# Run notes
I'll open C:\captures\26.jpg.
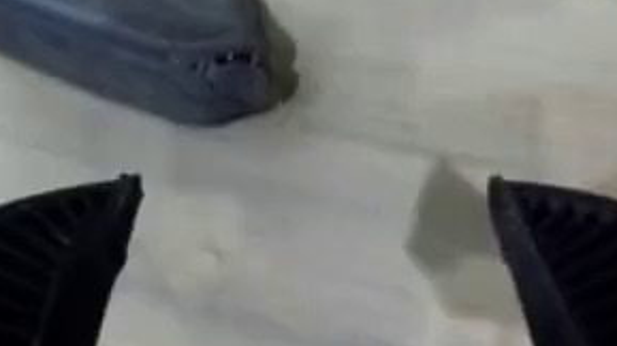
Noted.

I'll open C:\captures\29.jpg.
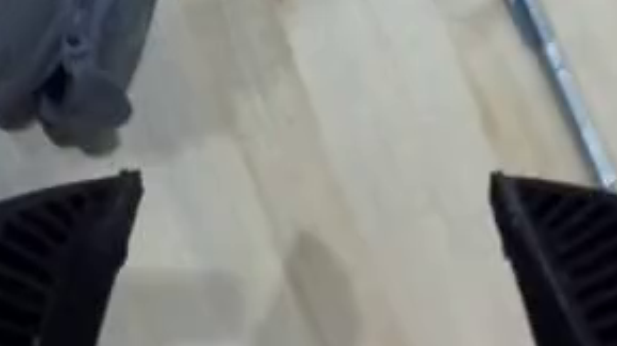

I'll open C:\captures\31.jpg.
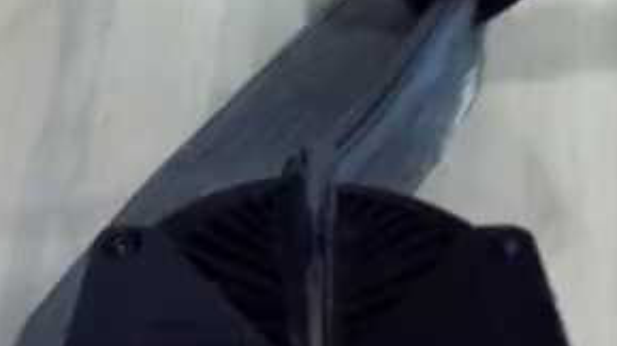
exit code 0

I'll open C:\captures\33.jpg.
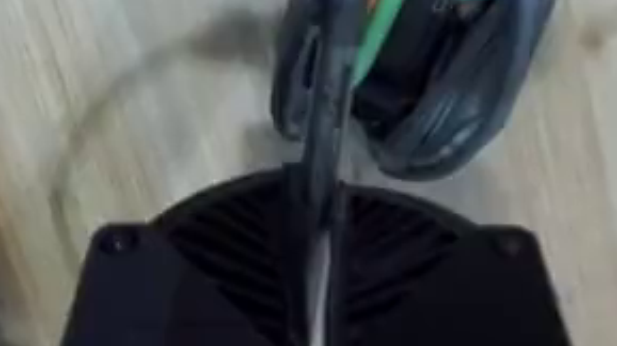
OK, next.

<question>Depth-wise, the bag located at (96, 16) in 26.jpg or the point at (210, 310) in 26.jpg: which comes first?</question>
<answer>bag located at (96, 16) in 26.jpg</answer>
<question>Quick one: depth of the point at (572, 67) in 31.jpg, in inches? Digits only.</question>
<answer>14.0</answer>
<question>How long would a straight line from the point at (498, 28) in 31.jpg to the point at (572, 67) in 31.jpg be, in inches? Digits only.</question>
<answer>1.5</answer>
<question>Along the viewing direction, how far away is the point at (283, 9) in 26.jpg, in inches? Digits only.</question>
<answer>16.2</answer>
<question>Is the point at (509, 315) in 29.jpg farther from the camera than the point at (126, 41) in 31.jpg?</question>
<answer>yep</answer>
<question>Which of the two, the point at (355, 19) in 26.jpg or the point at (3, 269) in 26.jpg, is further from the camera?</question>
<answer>point at (355, 19) in 26.jpg</answer>
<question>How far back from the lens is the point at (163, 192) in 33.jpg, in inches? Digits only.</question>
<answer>15.5</answer>
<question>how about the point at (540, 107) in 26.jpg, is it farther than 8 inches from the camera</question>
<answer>yep</answer>
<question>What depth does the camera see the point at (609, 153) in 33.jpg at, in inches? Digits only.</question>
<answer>15.3</answer>
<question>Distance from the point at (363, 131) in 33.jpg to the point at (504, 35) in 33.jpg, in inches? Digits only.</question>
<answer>3.6</answer>
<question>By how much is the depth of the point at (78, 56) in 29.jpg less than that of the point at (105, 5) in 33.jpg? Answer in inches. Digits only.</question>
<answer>3.8</answer>
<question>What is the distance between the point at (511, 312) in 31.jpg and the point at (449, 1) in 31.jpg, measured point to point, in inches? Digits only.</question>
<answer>5.4</answer>
